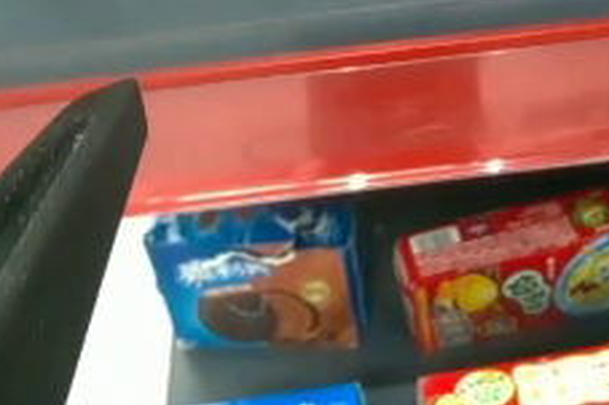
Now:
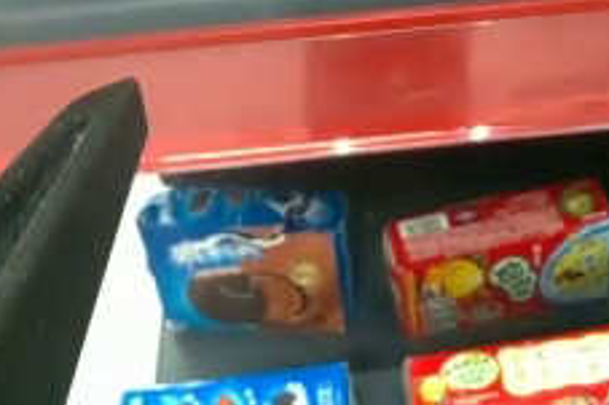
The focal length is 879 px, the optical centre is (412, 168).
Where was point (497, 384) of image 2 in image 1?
[513, 403]
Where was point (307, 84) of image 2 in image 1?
[312, 119]
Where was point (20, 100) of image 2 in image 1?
[13, 143]
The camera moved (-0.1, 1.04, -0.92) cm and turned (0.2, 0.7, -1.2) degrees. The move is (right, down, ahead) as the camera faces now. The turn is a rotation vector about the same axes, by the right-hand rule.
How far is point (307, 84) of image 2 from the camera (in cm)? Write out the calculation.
In image 1: (312, 119)
Lens distortion: small
Corrected for the turn = (312, 119) rotated by (-0.2, -0.7, 1.2) degrees = (302, 120)
Shift in y = 120 − 84 = 36 px
Pixels from centre = 120 − 168 = -48 px
Depth = (focal length × move down − pixels from centre × move ahead) / shift = (879 × 1.04 − (-48) × (-0.92)) / 36 = (914.16 − 44.16) / 36 = 870 / 36 = 24.2 cm
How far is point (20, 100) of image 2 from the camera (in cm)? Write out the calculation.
In image 1: (13, 143)
Lens distortion: small
Corrected for the turn = (13, 143) rotated by (-0.2, -0.7, 1.2) degrees = (1, 137)
Shift in y = 137 − 100 = 37 px
Pixels from centre = 137 − 168 = -31 px
Depth = (focal length × move down − pixels from centre × move ahead) / shift = (879 × 1.04 − (-31) × (-0.92)) / 37 = (914.16 − 28.52) / 37 = 885.64 / 37 = 23.9 cm
